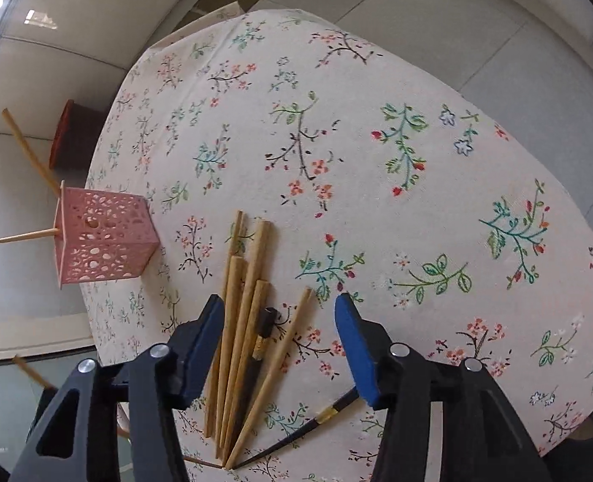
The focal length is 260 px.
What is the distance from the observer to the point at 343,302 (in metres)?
0.109

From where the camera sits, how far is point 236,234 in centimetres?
17.9

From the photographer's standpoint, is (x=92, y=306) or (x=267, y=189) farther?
(x=92, y=306)

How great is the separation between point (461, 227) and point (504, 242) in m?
0.026

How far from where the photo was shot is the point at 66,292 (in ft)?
1.590

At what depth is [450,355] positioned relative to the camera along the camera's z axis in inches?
4.49

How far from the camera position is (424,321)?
0.123 meters

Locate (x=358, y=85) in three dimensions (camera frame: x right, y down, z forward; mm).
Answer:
(40, -96, 137)

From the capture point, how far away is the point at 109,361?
340mm

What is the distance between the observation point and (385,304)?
13.4 centimetres

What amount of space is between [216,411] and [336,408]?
12.9 centimetres

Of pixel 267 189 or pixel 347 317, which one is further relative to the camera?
pixel 267 189

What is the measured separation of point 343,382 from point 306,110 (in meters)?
0.175

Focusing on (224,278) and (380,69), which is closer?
(380,69)

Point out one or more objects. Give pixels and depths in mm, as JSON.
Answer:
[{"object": "table", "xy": [391, 148], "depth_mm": 131}]

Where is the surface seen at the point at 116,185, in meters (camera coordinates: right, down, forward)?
(-0.242, -0.074, 0.285)

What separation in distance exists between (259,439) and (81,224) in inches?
9.54

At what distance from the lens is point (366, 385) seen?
0.073 metres
